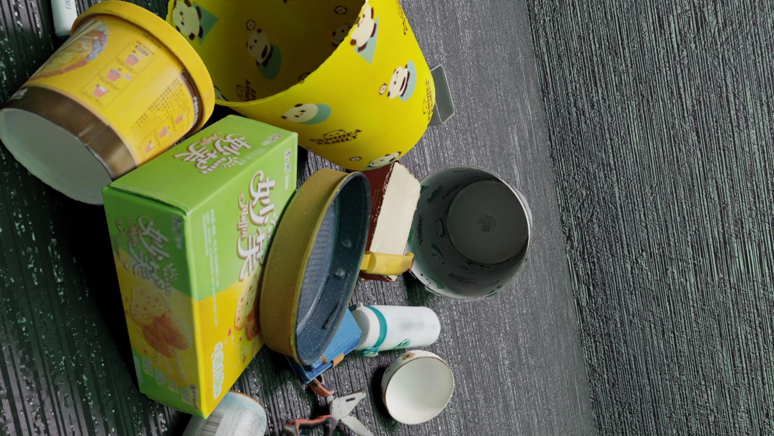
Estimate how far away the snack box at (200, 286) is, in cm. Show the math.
Opposite edges: (230, 115), (169, 407)
Real size parallel to the image plane ~ 25.3 cm
Size in the image = sqrt((230 - 169)**2 + (407 - 115)**2) = 298 px
Focal length ~ 550 px
Depth = focal length * real size / size in the image = 550 * 25.3 / 298 = 46.7 cm
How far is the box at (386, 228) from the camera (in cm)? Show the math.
Opposite edges: (393, 162), (389, 282)
Real size parallel to the image plane ~ 17.3 cm
Size in the image = sqrt((393 - 389)**2 + (282 - 162)**2) = 120 px
Depth = focal length * real size / size in the image = 550 * 17.3 / 120 = 79.3 cm
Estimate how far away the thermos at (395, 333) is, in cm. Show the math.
Opposite edges: (361, 331), (440, 321)
Real size parallel to the image plane ~ 11.9 cm
Size in the image = sqrt((440 - 361)**2 + (331 - 321)**2) = 80 px
Depth = focal length * real size / size in the image = 550 * 11.9 / 80 = 81.8 cm
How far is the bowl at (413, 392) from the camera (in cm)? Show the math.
Opposite edges: (416, 349), (416, 424)
Real size parallel to the image plane ~ 11.4 cm
Size in the image = 424 - 349 = 75 px
Depth = focal length * real size / size in the image = 550 * 11.4 / 75 = 83.6 cm
